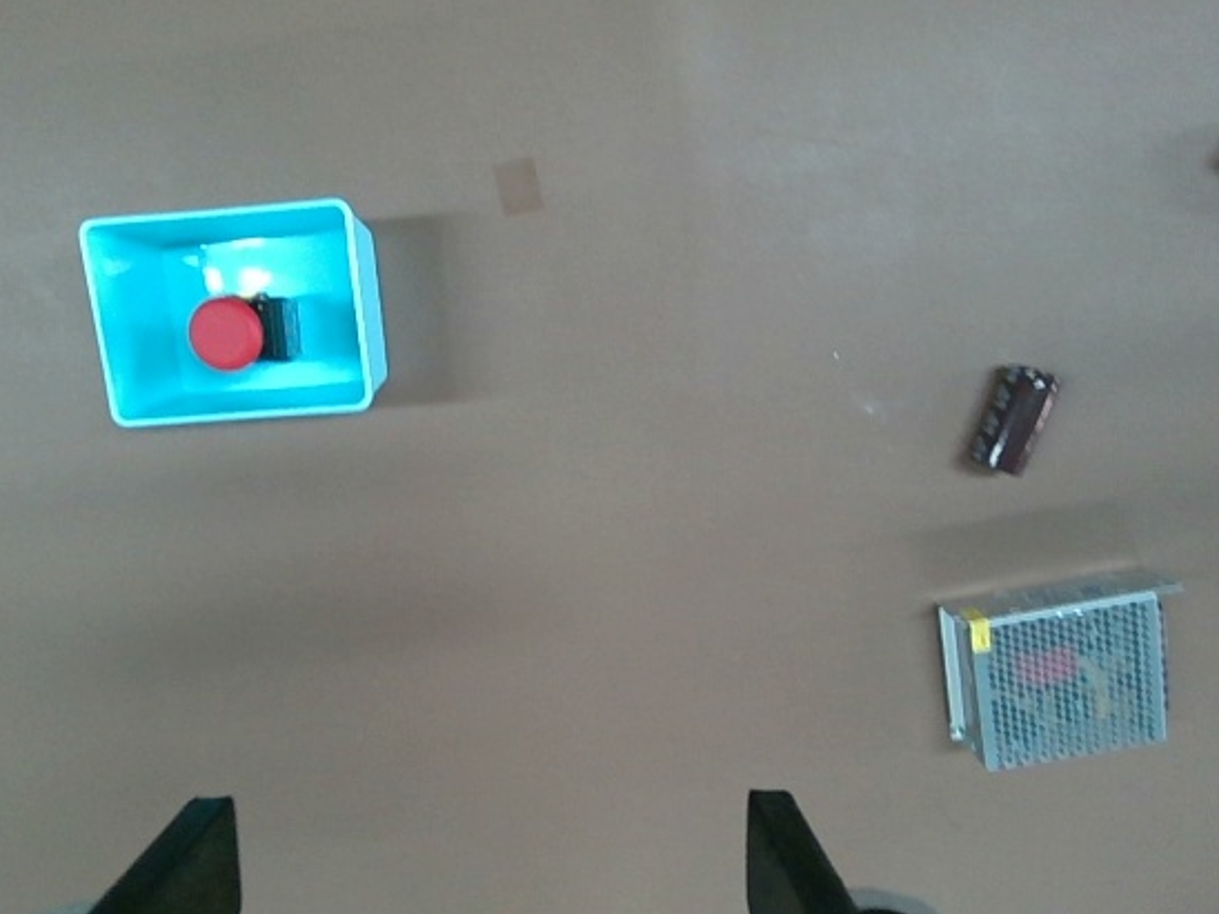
<question>What width must the gripper clear to close on the red button at (225, 332)? Round it. Reply in plain English.</question>
<answer>The real width of the red button at (225, 332) is roughly 4cm.</answer>
